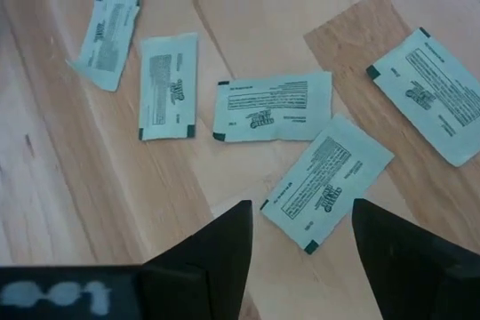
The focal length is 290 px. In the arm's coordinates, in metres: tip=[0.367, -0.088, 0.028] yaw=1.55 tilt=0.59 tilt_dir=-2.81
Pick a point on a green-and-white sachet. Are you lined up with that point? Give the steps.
Green-and-white sachet: pixel (167, 102)
Going straight down, the gripper lands at: (315, 214)
Gap right in the picture ~ -0.081 m
Gap up in the picture ~ 0.063 m
Picture right, in the arm's axes = (cos(yaw), sin(yaw)) = (cos(1.55), sin(1.55)) = (0.021, 1.000)
Picture up, in the arm's axes = (-sin(yaw), cos(yaw)) = (-1.000, 0.021)
Move = gap right * picture right + gap up * picture up = -0.081 * (0.021, 1.000) + 0.063 * (-1.000, 0.021) = (-0.065, -0.080) m
New position = tip + move = (0.367, -0.088) + (-0.065, -0.080) = (0.302, -0.168) m
Length of the move = sqrt((-0.065)**2 + (-0.080)**2) = 0.103 m
Lined up (within 0.02 m)? 0.103 >= 0.02, so no
